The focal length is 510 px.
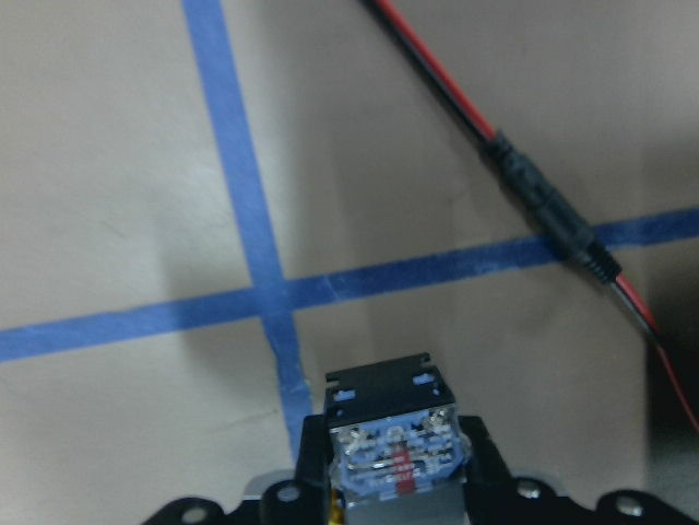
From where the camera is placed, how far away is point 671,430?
187mm

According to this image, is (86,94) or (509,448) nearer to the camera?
(86,94)

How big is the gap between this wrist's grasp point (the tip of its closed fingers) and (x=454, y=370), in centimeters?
3.3

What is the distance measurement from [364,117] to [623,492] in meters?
0.11

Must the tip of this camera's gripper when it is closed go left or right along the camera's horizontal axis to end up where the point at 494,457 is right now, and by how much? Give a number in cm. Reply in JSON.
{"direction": "right", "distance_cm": 2.3}

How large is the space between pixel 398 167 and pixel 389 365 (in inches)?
2.32

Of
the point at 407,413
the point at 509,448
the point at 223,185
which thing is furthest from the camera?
the point at 509,448

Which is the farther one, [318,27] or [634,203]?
[634,203]

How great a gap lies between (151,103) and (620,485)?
0.688ft

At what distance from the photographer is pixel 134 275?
15.2 centimetres

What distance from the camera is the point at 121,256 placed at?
0.15 m

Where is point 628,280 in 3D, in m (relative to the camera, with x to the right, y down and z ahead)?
(0.092, 0.005, 0.168)

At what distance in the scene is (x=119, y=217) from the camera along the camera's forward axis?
5.78 inches

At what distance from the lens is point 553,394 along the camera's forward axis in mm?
178

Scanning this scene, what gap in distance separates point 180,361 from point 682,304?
0.17 metres

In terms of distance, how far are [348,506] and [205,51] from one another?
0.414 feet

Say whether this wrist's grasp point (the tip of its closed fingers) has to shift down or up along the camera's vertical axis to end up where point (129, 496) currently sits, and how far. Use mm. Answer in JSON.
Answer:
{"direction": "down", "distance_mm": 22}

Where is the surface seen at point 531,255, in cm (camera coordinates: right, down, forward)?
(5.7, -0.3, 16.3)

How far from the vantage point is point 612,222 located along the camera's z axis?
0.16 metres

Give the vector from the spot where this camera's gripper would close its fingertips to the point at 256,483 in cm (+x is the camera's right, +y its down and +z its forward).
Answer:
(-4.5, 1.6, 0.9)

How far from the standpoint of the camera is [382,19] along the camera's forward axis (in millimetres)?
139

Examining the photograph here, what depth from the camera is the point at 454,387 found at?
0.17 metres

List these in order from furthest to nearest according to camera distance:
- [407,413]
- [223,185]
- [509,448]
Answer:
1. [509,448]
2. [223,185]
3. [407,413]

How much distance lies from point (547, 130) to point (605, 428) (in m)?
0.11

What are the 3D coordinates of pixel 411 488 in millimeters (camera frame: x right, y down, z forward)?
(15, 57, 130)

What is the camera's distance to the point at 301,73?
141mm

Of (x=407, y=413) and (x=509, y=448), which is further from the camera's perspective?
(x=509, y=448)
